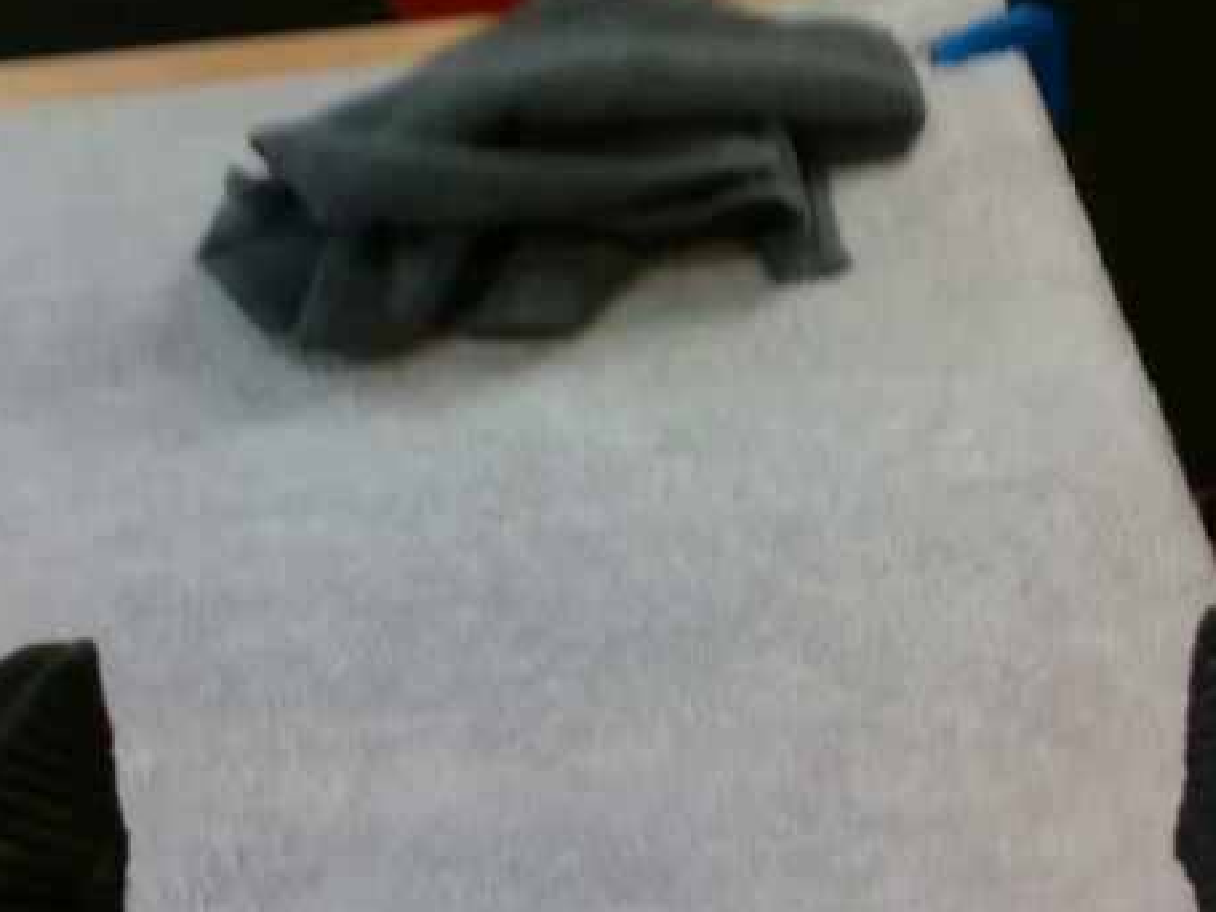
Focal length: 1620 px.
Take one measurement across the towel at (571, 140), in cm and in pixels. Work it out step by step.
Physical span ≈ 26.9 cm
Opposite edges: (214, 217), (912, 67)
Apparent span = sqrt((912 - 214)^2 + (217 - 67)^2) = 714 px
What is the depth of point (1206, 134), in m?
1.010
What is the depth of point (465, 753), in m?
0.445
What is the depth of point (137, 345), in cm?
59.1
